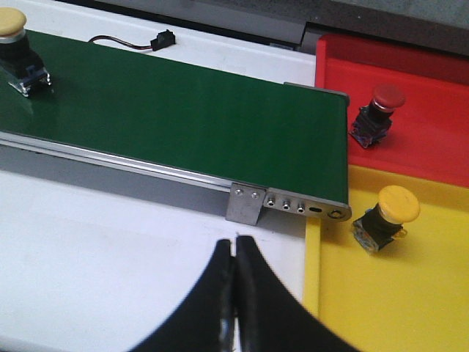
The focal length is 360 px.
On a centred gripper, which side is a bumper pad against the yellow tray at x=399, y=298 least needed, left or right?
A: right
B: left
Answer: B: left
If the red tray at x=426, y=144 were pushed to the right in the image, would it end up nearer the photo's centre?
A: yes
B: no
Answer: B: no
